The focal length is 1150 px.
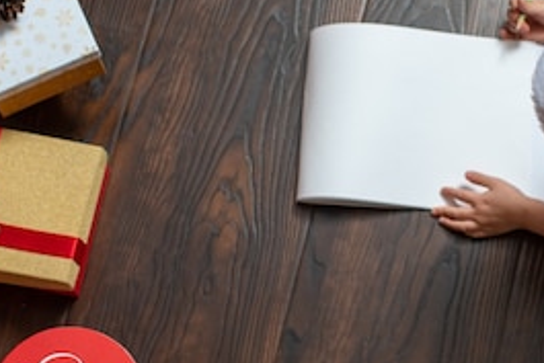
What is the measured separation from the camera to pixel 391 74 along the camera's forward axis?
122cm

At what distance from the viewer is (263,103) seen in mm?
1253

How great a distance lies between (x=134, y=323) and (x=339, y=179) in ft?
0.86

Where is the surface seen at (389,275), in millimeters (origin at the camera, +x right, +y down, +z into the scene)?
(123, 99, 1198)

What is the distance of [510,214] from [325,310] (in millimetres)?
216

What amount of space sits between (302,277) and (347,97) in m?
0.20

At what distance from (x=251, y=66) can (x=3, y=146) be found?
275 millimetres

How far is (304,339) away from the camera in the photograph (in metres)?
1.19

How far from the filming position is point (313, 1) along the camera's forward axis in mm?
1269

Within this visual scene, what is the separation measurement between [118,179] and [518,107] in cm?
43

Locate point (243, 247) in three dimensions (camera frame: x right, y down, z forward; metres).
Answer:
(-0.03, 0.07, 1.22)

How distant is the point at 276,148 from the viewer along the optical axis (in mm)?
1241

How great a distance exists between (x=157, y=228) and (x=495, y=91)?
1.27 ft

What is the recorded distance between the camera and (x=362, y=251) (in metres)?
1.21

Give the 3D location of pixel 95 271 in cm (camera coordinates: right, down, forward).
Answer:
(-19, 10, 123)

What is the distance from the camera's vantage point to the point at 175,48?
128 cm

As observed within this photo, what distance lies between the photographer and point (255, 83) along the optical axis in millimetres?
1258

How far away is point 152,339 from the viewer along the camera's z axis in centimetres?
121
